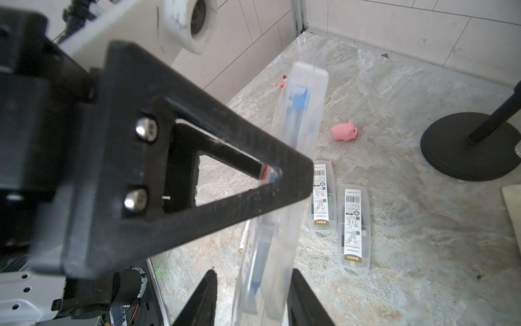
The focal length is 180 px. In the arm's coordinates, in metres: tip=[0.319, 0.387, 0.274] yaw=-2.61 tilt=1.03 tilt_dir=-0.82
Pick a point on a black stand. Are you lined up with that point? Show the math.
Black stand: at (467, 144)
Where the gripper would land if lowered straight down: (306, 283)
Offset right in the image: about 0.275 m
Offset up in the image: about 0.179 m
Image right, in the arm's axes = (cos(yaw), sin(yaw)) = (cos(-2.61), sin(-2.61)) = (-0.862, -0.507)
Image up, in the arm's axes = (-sin(yaw), cos(yaw)) = (0.507, -0.862)
Move = offset right * image right + offset up * image up = 0.275 * (-0.862, -0.507) + 0.179 * (0.507, -0.862) = (-0.146, -0.294) m
Goal = tip + move = (0.319, 0.387) + (-0.146, -0.294) = (0.173, 0.093) m
Length of the move = sqrt((-0.146)^2 + (-0.294)^2) = 0.328 m
Lined up (within 0.02 m)? 0.328 >= 0.02, so no
